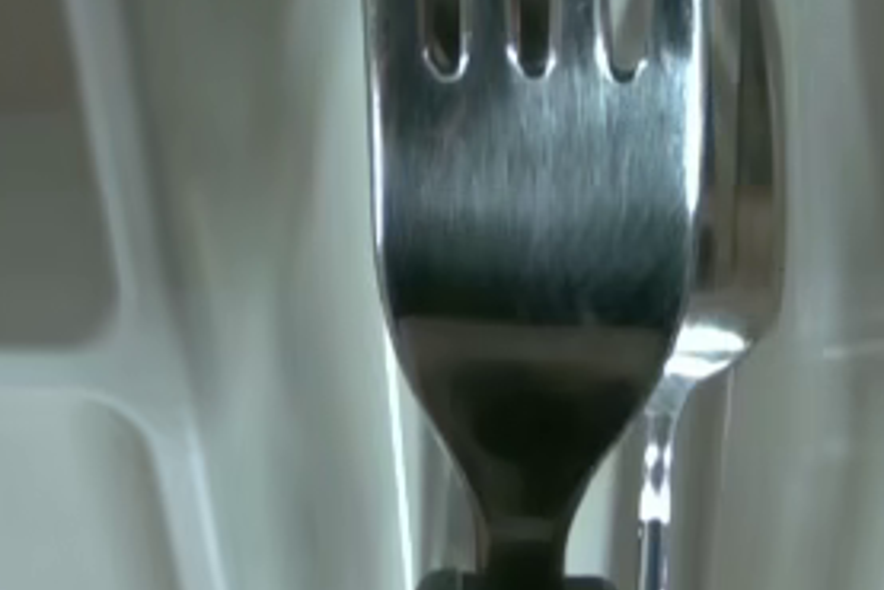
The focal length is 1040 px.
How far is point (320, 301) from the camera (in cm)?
13.6
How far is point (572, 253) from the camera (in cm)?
8.4
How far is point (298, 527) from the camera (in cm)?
13.4
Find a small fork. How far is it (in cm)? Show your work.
Position in the image: (534, 148)
Endpoints: (374, 164), (700, 164)
Span in the image = 700 - 374 = 326 px
Physical span: about 2.6 cm
Distance from the camera = focal length * physical span / span in the image = 1040 * 2.6 / 326 = 8.3 cm
